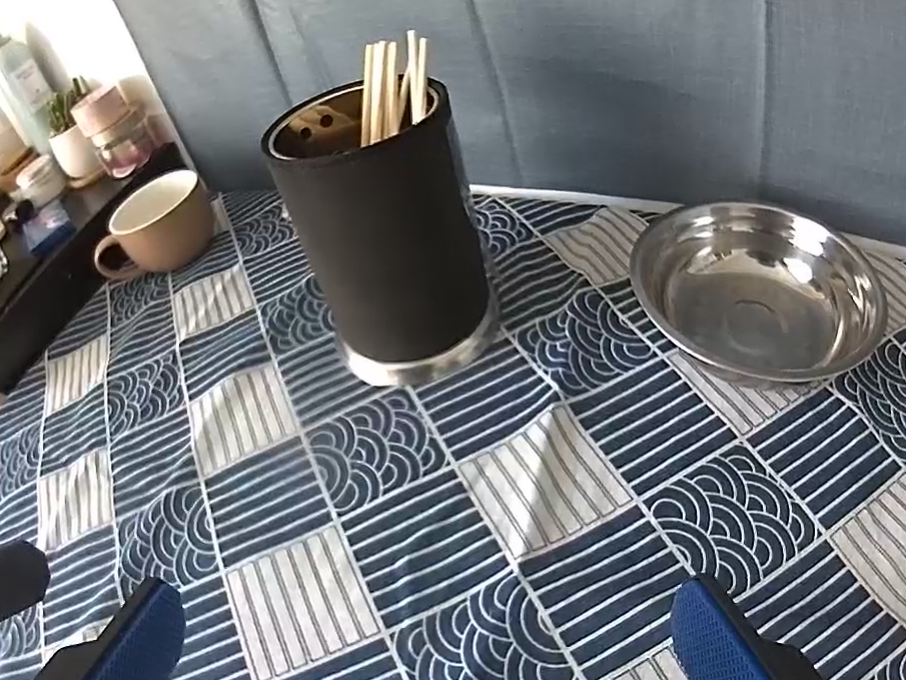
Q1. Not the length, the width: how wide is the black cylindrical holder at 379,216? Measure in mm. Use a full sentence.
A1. The true width of the black cylindrical holder at 379,216 is 96 mm.

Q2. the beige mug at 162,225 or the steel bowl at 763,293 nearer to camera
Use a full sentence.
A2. The nearer to the camera, of the beige mug at 162,225 and the steel bowl at 763,293, is the steel bowl.

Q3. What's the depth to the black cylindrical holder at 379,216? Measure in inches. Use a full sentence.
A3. In camera coordinates, the black cylindrical holder at 379,216 has a depth of 12.1 in.

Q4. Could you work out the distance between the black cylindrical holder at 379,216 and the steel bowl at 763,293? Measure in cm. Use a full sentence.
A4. The vector from the black cylindrical holder at 379,216 to the steel bowl at 763,293 has a length of 25.9 cm.

